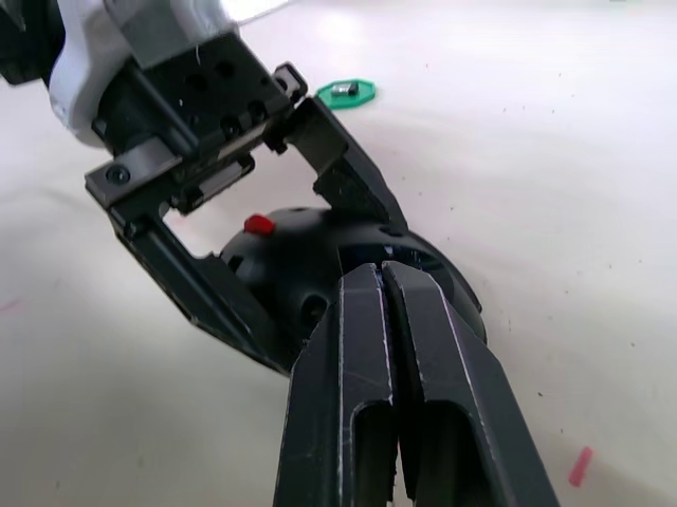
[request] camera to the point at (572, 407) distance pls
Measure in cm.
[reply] It's 12 centimeters away.
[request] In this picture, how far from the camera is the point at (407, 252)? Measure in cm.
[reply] About 14 centimeters from the camera.
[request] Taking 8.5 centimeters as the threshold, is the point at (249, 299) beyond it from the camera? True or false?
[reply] True.
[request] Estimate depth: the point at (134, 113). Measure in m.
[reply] It's 0.12 meters away.
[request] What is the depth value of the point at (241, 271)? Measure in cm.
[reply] Its depth is about 14 centimeters.
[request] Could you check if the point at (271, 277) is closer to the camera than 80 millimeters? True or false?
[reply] False.
